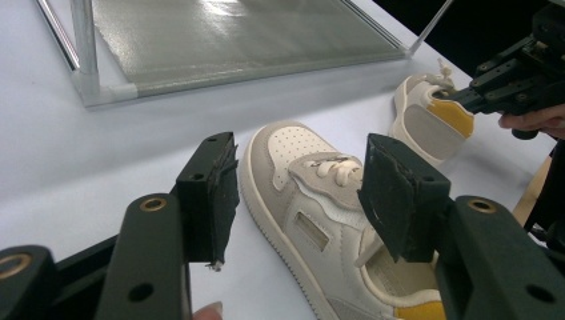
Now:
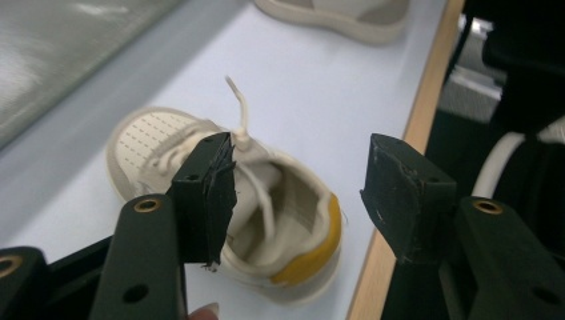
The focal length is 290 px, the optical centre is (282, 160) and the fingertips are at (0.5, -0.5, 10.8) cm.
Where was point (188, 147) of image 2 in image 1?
[346, 167]
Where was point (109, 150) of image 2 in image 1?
[262, 137]
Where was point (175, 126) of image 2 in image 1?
[323, 147]
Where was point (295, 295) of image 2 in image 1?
out of view
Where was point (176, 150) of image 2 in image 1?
[334, 163]
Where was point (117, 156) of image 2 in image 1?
[269, 145]
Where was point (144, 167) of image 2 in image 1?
[295, 164]
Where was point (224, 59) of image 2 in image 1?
[348, 122]
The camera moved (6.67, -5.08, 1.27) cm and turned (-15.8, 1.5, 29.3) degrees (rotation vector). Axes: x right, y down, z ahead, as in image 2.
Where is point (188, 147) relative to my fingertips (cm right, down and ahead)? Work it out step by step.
In image 1: (346, 167)
Lens distortion: small
With the camera's turn undone = (346, 167) rotated by (15.8, -1.5, -29.3) degrees = (316, 57)
Parallax in x = 316 − 188 = 128 px
Pixels from centre = 316 − 282 = 34 px
Depth = (focal length × move right − pixels from centre × move ahead) / parallax = (290 × 6.67 − 34 × 1.27) / 128 = (1934.3 − 43.18) / 128 = 1891.12 / 128 = 14.8 cm
Right of the camera = (x − centre x) × depth / focal length = (188 − 282) × 14.8 / 290 = -4.8 cm
Down from the camera = (y − centre y) × depth / focal length = (147 − 160) × 14.8 / 290 = -0.7 cm
From the fingertips = (right, down, depth) − fingertips = (-4.8, -0.7, 14.8) − (0.5, -0.5, 10.8) = (-5.3, -0.2, 4.0) cm
Between the fingers? no
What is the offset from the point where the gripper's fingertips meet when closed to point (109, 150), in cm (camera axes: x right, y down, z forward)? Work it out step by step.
In image 1: (262, 137)
Lens distortion: small
With the camera's turn undone = (262, 137) rotated by (15.8, -1.5, -29.3) degrees = (223, 72)
Parallax in x = 223 − 109 = 114 px
Pixels from centre = 223 − 282 = -59 px
Depth = (focal length × move right − pixels from centre × move ahead) / parallax = (290 × 6.67 − (-59) × 1.27) / 114 = (1934.3 − (-74.93)) / 114 = 2009.23 / 114 = 17.6 cm
Right of the camera = (x − centre x) × depth / focal length = (109 − 282) × 17.6 / 290 = -10.5 cm
Down from the camera = (y − centre y) × depth / focal length = (150 − 160) × 17.6 / 290 = -0.6 cm
From the fingertips = (right, down, depth) − fingertips = (-10.5, -0.6, 17.6) − (0.5, -0.5, 10.8) = (-11.0, -0.1, 6.8) cm
Between the fingers? no
